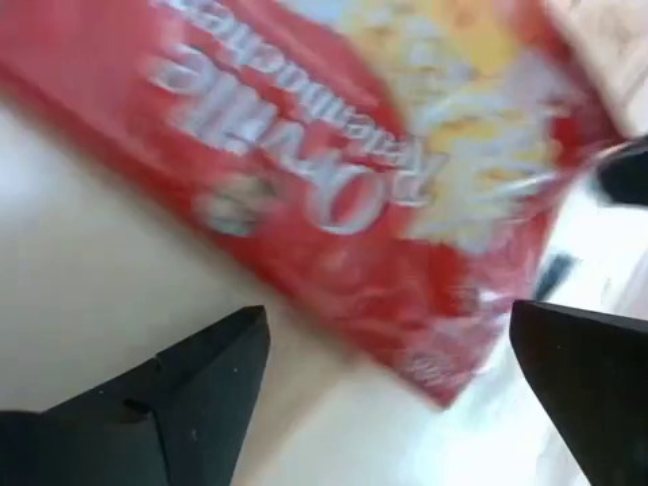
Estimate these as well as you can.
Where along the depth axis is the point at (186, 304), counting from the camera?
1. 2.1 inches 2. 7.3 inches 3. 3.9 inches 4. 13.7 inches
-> 3.
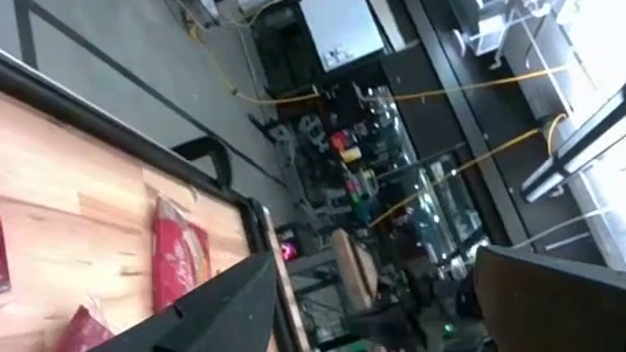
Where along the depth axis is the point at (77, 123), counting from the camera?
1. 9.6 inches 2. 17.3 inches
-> 2.
